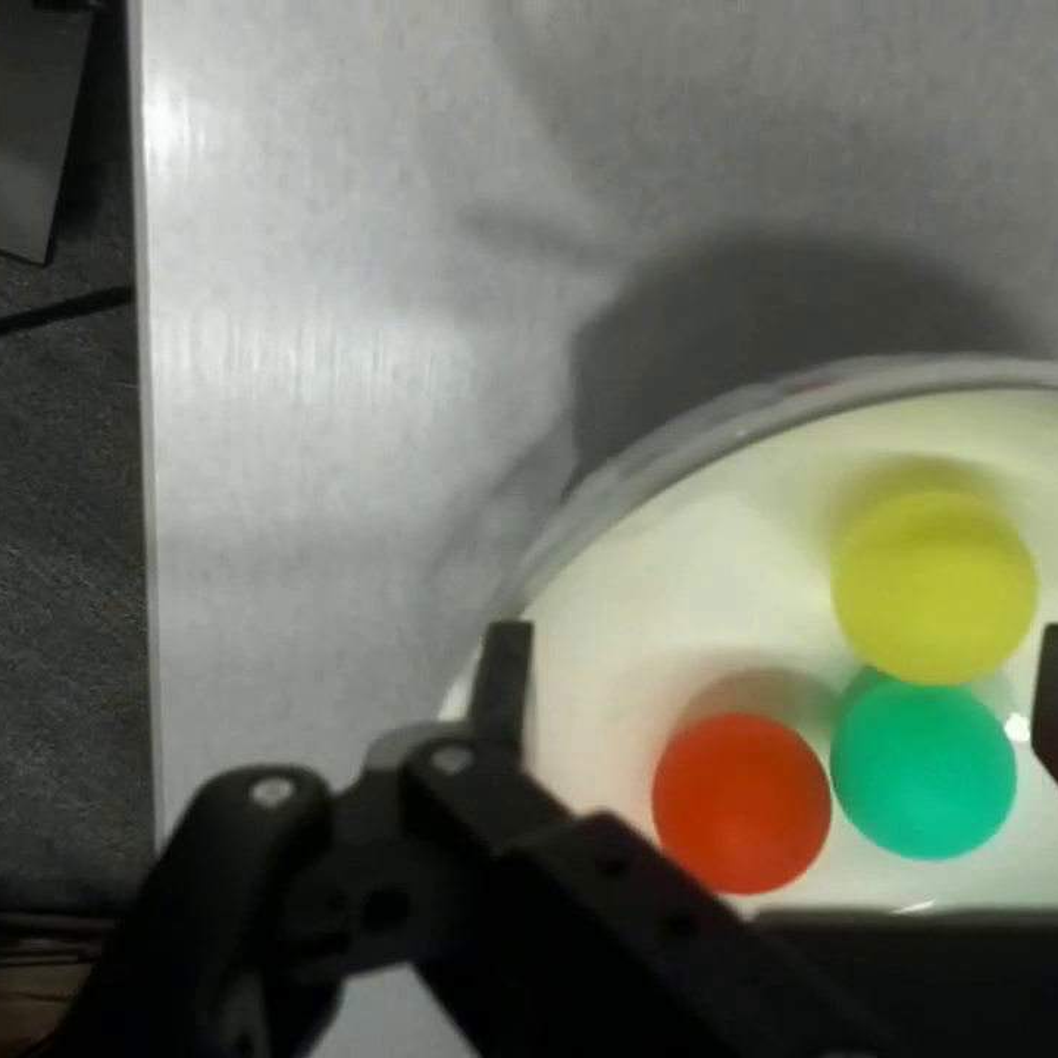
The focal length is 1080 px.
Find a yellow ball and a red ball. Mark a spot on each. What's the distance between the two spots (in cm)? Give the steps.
Yellow ball: at (933, 567), depth ≈ 20.5 cm
Red ball: at (738, 791), depth ≈ 21.9 cm
Difference in the image plane ≈ 5.8 cm
Depth difference = 21.9 - 20.5 = 1.4 cm
Straight-line distance = √(difference in the image plane² + depth difference²) = √(5.8² + 1.4²) = 6.0 cm
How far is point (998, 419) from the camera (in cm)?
20.0
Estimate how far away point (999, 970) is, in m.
0.090
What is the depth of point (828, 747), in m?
0.240
